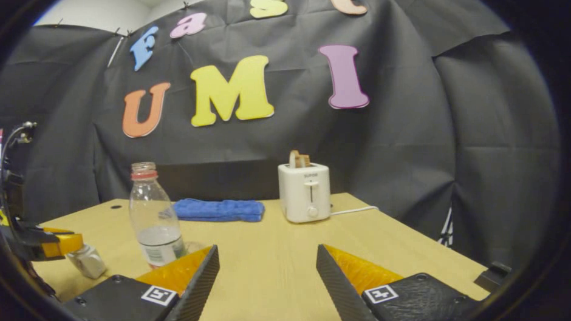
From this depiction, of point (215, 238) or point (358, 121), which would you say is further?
point (358, 121)

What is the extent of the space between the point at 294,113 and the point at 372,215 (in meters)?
0.464

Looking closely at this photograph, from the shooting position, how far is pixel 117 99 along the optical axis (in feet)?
2.579

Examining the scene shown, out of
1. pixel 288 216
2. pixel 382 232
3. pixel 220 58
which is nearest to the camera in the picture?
pixel 382 232

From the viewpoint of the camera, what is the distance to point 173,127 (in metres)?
0.735

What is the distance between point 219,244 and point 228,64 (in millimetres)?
779

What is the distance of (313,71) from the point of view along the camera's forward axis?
0.672 m

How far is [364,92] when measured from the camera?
2.119 ft

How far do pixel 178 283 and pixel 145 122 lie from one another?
3.169 ft

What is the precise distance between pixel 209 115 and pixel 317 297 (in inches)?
29.73

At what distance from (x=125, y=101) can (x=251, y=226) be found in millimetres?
1041

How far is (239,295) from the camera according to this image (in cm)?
21.0

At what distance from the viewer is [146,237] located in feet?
0.514

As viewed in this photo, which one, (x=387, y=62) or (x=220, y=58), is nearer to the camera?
(x=387, y=62)

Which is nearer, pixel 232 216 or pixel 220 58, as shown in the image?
pixel 232 216

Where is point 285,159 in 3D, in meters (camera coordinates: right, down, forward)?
(0.002, -0.005, 0.706)

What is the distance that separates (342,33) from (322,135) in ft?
1.814

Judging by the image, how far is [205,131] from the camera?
720 millimetres

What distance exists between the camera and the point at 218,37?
0.742m

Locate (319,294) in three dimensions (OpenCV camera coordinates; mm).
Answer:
(53, 213, 209)

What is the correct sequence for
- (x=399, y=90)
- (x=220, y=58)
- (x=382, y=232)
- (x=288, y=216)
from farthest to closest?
(x=220, y=58)
(x=399, y=90)
(x=288, y=216)
(x=382, y=232)

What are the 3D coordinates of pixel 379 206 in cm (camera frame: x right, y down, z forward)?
(36.6, 19.5, 66.6)

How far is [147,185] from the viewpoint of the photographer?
6.77 inches
